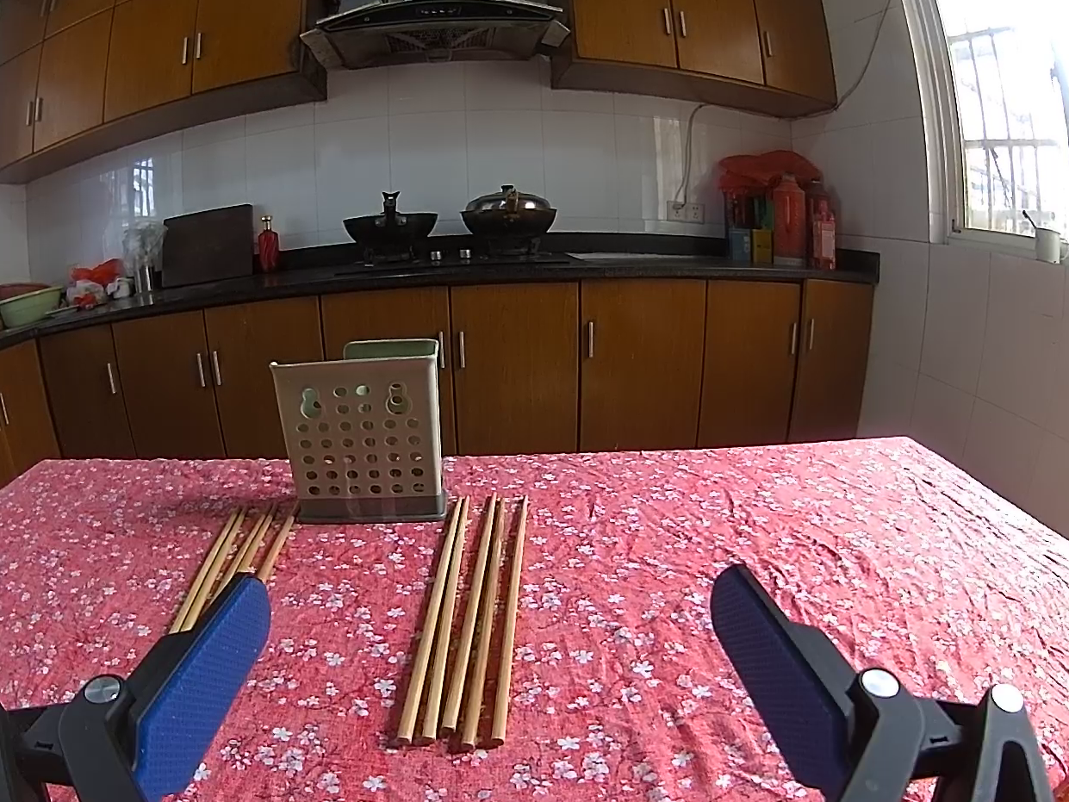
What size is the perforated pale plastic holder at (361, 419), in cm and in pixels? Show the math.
Real size ~ 15.4 cm
Edges: (353, 342), (363, 521)
Size in the image = sqrt((363 - 353)**2 + (521 - 342)**2) = 179 px
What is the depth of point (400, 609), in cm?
33.3
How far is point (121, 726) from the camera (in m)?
0.055
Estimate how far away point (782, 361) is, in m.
1.614
